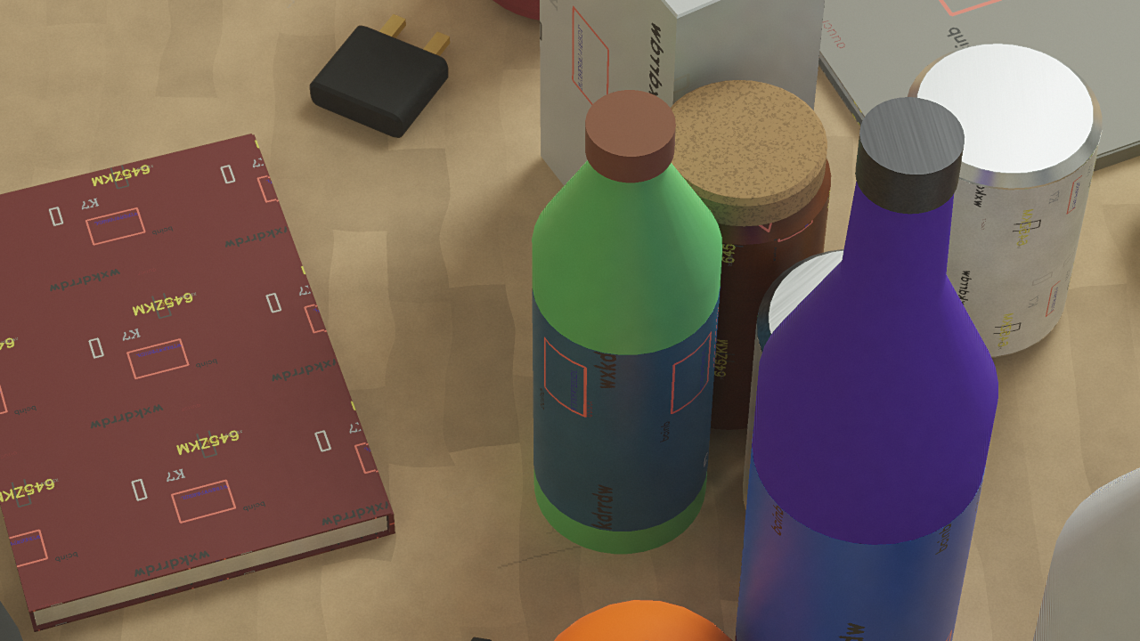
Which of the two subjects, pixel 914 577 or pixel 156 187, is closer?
pixel 914 577

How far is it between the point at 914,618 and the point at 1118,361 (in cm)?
23.7

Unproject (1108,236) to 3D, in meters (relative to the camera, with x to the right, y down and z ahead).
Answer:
(0.221, -0.035, 1.222)

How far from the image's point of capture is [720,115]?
1077 millimetres

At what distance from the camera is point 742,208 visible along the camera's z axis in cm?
105.4

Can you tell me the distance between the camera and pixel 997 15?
1.288m

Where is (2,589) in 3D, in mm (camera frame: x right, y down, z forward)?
(-212, 101, 1111)

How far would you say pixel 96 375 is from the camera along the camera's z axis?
115.7 centimetres

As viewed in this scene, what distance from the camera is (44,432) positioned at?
1.139m

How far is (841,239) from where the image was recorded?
1.220 m

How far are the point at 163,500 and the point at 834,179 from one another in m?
0.317

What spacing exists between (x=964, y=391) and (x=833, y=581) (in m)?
0.088

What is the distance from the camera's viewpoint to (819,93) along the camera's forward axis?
1.272 metres

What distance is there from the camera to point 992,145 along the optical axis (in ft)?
3.625

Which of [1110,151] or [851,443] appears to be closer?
[851,443]

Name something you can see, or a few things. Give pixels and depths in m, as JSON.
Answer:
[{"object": "plug", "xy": [381, 77], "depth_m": 1.256}, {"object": "book", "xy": [167, 387], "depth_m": 1.153}]

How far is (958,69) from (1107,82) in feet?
0.516

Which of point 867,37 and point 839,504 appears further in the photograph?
point 867,37
